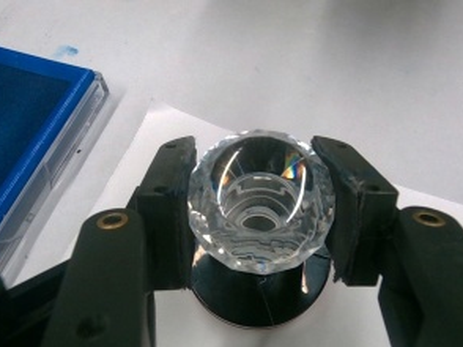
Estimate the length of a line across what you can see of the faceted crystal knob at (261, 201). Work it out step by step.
Physical size ≈ 3.8 cm
Edges: (261, 131), (261, 273)
Apparent size = 273 - 131 = 142 px
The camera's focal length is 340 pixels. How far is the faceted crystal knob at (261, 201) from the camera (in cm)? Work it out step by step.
Distance from the camera = focal length · physical size / apparent size = 340 · 3.8 / 142 = 9.1 cm
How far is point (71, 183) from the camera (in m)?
0.15
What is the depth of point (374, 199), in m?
0.08
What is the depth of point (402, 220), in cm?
7.5
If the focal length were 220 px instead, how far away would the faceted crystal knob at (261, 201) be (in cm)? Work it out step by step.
Distance from the camera = focal length · physical size / apparent size = 220 · 3.8 / 142 = 5.9 cm
